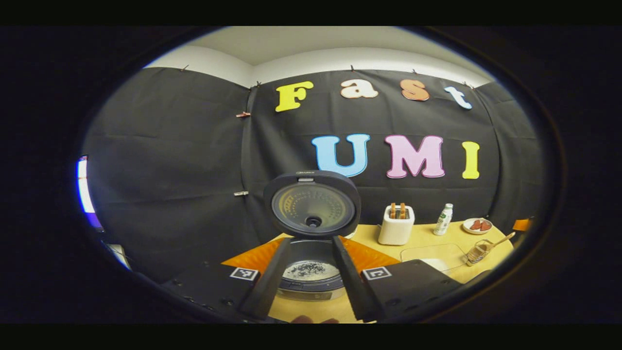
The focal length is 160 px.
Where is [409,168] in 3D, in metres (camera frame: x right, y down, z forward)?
(0.549, -0.049, 0.737)

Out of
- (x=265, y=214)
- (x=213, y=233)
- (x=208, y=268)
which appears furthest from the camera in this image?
(x=265, y=214)

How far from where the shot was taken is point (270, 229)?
1101mm

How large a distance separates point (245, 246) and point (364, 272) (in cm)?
128.4

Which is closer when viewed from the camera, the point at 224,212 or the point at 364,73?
the point at 364,73

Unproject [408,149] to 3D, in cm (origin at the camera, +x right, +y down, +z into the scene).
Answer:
(54.4, -17.2, 72.8)

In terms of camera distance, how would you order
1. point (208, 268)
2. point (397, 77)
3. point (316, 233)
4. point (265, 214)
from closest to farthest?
point (208, 268)
point (316, 233)
point (397, 77)
point (265, 214)

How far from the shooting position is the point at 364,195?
33.02 inches

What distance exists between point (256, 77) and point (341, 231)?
1.534m

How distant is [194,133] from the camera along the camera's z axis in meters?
0.742

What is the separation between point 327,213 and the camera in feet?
1.359

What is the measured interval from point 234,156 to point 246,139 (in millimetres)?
177

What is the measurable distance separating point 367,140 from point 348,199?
591 mm

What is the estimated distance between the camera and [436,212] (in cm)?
68.8

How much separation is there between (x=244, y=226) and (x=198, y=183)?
1.761 ft

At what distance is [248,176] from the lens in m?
1.120

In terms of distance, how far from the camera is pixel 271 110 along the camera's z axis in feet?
3.381

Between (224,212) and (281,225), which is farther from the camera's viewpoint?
(224,212)

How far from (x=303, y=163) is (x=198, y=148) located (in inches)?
27.73

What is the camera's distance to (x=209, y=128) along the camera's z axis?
0.836 metres

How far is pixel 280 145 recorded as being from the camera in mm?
1007

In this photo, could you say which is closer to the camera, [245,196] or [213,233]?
[213,233]

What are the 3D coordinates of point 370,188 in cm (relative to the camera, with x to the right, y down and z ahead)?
(33.7, 7.8, 82.6)
